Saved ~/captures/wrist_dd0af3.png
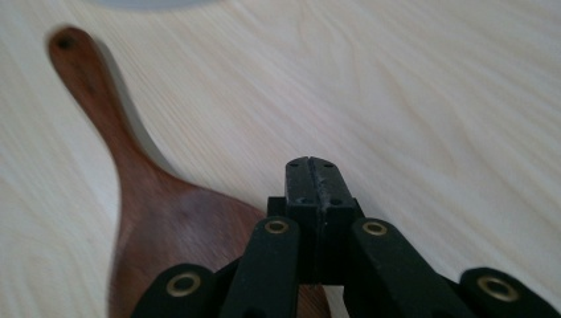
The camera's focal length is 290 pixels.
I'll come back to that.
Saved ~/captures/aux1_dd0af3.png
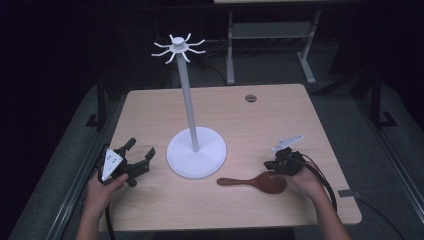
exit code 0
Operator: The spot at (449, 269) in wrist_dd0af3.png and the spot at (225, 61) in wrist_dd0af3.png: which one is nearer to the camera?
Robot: The spot at (449, 269) in wrist_dd0af3.png.
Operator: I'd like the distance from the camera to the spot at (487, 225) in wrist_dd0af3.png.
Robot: 12.0 cm.
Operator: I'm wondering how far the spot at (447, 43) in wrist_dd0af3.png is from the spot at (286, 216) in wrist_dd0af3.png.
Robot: 14.4 cm.
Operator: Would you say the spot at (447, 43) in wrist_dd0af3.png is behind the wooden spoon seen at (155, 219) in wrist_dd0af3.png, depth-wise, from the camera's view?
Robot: Yes.
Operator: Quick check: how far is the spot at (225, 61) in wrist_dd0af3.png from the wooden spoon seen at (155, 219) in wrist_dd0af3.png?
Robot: 9.4 cm.
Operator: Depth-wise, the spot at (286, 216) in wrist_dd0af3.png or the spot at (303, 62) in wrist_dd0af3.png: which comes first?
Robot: The spot at (286, 216) in wrist_dd0af3.png.
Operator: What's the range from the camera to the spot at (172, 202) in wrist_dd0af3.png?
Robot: 10.7 cm.
